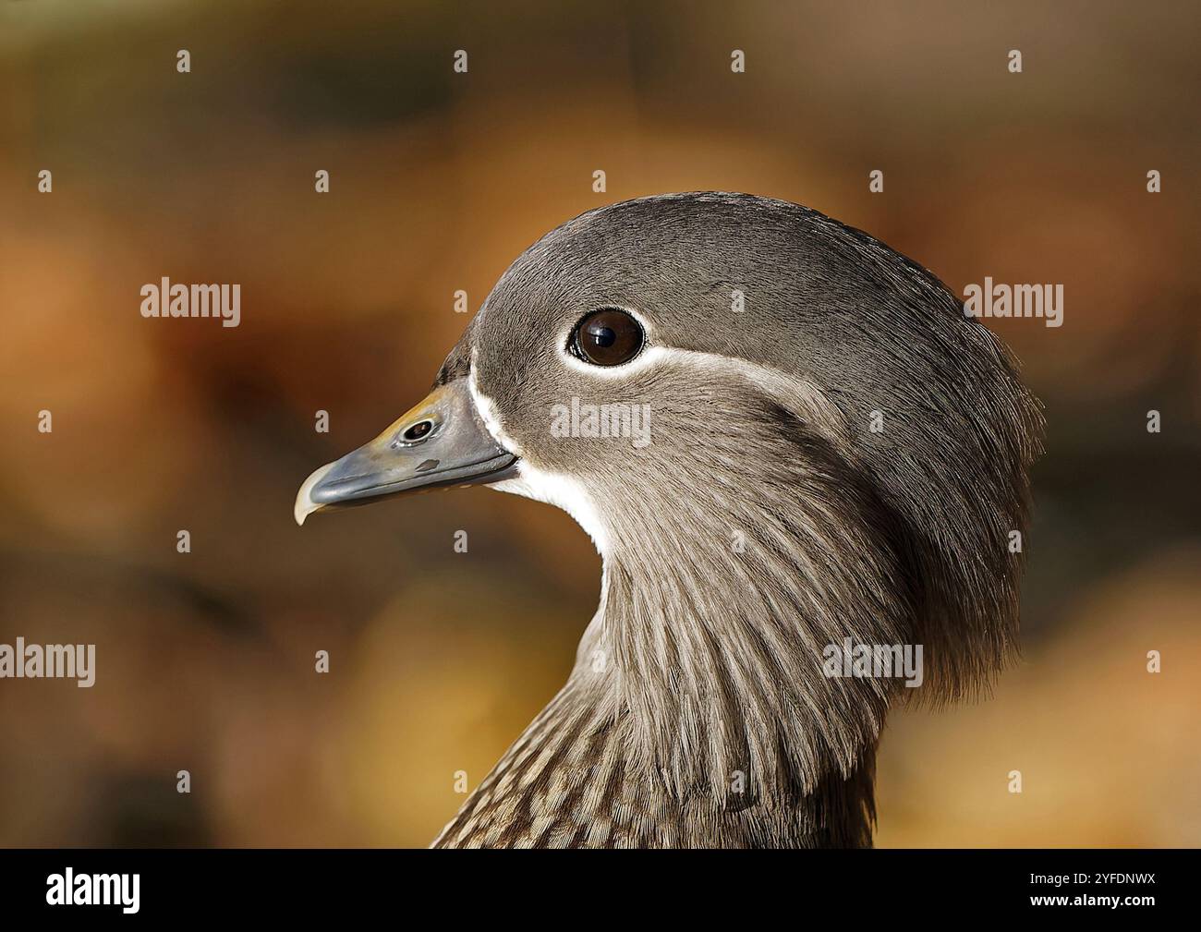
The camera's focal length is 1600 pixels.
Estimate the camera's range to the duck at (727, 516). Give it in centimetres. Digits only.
22.2
